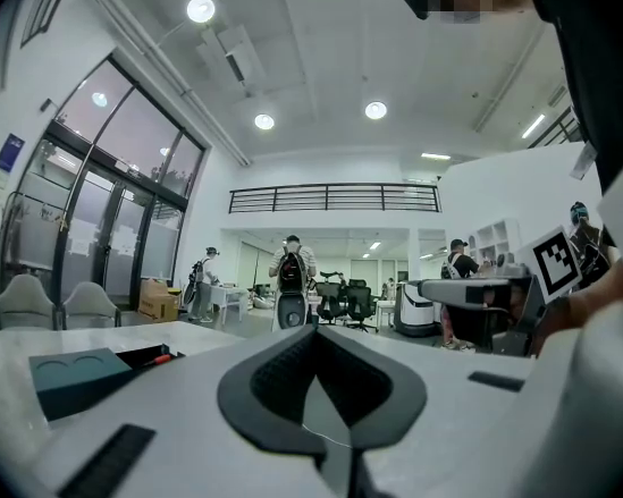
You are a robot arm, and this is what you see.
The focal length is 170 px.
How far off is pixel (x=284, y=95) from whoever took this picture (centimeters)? 379 cm
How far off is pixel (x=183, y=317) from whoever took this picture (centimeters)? 322 cm
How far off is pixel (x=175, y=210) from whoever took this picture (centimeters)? 370 cm
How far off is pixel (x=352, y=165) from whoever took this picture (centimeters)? 490 cm
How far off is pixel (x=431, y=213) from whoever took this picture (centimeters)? 392 cm
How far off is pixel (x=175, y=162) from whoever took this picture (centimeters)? 345 cm
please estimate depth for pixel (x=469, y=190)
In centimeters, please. 281 cm
